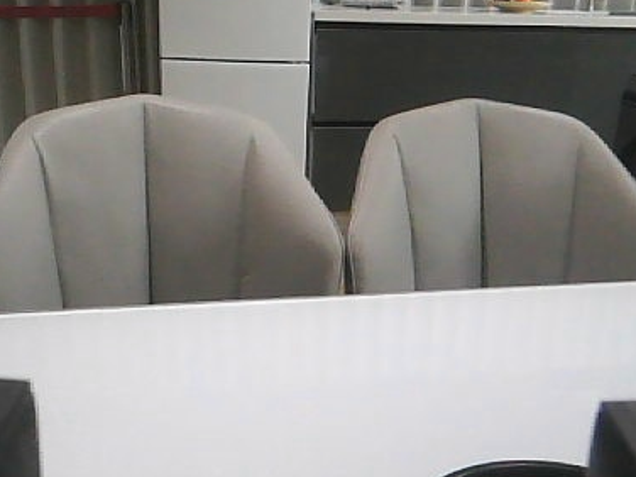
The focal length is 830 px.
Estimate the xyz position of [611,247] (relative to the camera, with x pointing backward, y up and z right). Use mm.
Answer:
(-1231, -14, 435)

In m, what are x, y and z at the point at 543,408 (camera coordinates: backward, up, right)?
(-0.712, -0.146, 0.194)

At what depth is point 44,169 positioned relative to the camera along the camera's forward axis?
1.12m

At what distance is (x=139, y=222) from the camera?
46.82 inches

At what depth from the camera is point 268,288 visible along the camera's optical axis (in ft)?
3.83

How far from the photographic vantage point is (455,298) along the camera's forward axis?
3.111 feet

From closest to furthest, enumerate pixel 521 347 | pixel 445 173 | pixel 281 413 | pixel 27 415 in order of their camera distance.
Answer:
pixel 27 415
pixel 281 413
pixel 521 347
pixel 445 173

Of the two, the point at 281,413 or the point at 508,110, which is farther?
the point at 508,110

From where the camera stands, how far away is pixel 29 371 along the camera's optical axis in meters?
0.74

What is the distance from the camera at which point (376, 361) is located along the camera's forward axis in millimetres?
788

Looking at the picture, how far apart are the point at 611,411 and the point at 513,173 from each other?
122.3 centimetres

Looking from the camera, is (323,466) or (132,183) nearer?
(323,466)

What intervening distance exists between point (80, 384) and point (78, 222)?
0.46 m

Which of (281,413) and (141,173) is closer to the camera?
(281,413)

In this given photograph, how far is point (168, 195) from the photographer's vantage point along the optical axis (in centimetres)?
119.1

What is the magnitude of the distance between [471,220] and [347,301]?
0.42m

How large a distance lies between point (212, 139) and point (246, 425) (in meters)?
0.60

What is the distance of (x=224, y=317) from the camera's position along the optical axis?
0.88 meters

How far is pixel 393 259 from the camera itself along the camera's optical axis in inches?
47.03

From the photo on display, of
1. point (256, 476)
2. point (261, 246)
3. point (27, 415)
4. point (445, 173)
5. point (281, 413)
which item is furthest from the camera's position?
point (445, 173)

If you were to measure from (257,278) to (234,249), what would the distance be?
2.15 inches

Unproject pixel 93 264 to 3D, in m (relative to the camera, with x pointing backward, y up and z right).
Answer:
(-1.154, -0.037, -0.311)

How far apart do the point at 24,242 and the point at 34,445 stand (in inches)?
40.67
